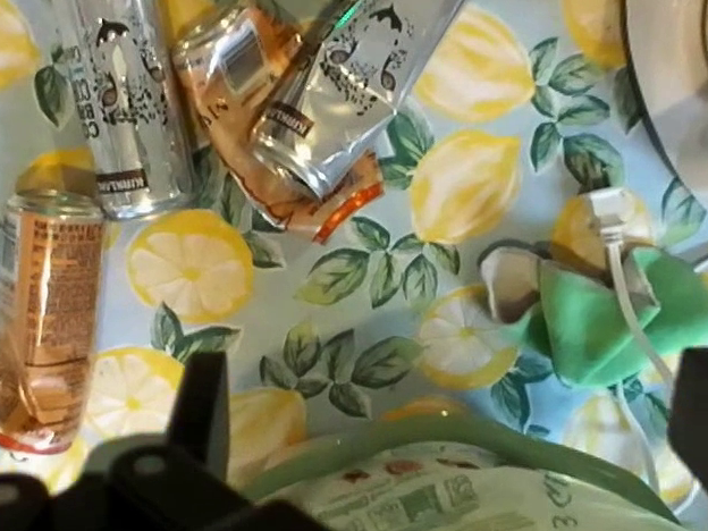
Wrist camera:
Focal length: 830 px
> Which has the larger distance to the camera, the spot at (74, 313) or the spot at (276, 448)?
The spot at (276, 448)
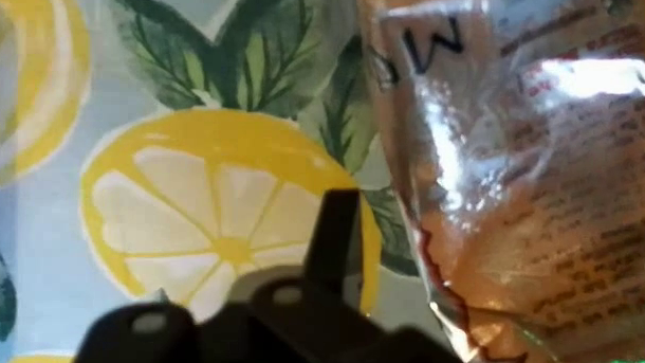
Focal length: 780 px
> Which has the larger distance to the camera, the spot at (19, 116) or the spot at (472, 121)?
The spot at (19, 116)
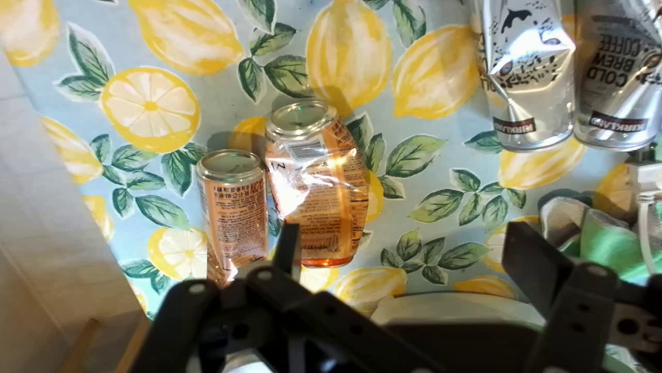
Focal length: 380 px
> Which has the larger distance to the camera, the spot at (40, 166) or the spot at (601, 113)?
The spot at (40, 166)
